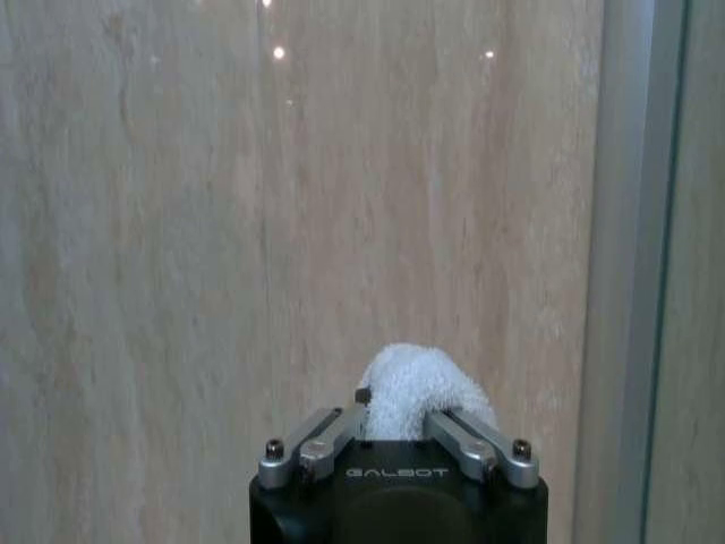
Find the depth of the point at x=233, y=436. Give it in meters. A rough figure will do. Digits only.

0.27

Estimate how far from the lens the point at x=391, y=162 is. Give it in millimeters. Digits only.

259

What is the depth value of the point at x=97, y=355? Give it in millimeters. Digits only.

252

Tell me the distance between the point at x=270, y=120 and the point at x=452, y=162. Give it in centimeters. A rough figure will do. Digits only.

13

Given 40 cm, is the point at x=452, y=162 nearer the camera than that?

yes

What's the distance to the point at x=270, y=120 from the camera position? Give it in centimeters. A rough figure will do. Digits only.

25

